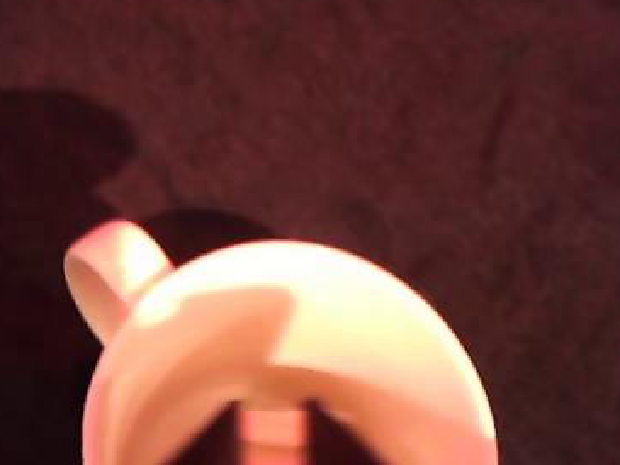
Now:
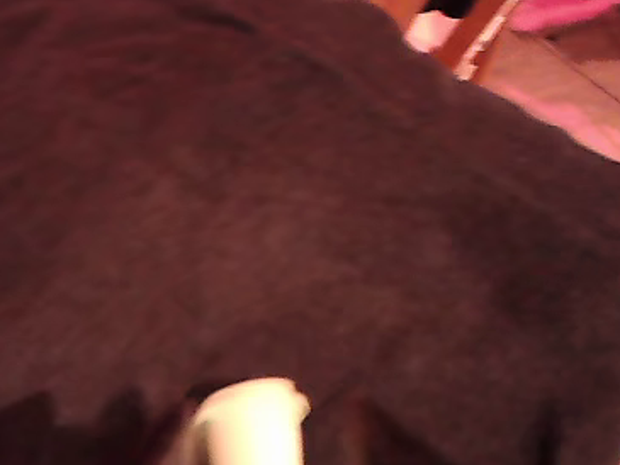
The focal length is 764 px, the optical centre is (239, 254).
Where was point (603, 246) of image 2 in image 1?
out of view
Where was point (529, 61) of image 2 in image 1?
out of view
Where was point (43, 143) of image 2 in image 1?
[531, 218]
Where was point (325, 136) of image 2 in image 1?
out of view
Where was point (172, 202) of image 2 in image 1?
out of view
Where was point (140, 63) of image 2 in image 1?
out of view
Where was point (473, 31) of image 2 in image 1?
out of view
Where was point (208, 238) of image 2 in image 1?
out of view
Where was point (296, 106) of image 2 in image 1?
out of view
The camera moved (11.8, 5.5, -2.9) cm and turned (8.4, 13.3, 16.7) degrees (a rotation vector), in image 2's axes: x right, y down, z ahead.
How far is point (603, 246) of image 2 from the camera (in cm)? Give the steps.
In image 1: out of view, so can't triangulate
Depth by eye ≈ 34.4 cm
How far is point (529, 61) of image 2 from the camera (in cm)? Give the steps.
In image 1: out of view, so can't triangulate
Depth by eye ≈ 191.0 cm
